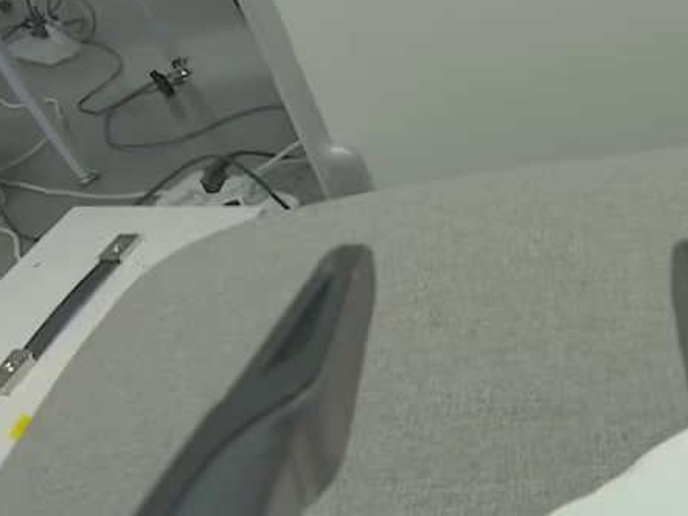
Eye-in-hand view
**farther from camera: the metal handle near (81, 292) or the spot at (600, 411)? Tell me briefly.**
That would be the metal handle near (81, 292).

**please estimate depth for the spot at (497, 216)
Tell me briefly.**
The spot at (497, 216) sits about 35.9 cm away.

**dist the spot at (600, 411) to the metal handle near (81, 292)? Tell me briefly.**
Roughly 62.9 cm in a straight line.

**I'd like the distance from the camera to the spot at (87, 132). Tell me briefly.**
149.7 cm from the camera.

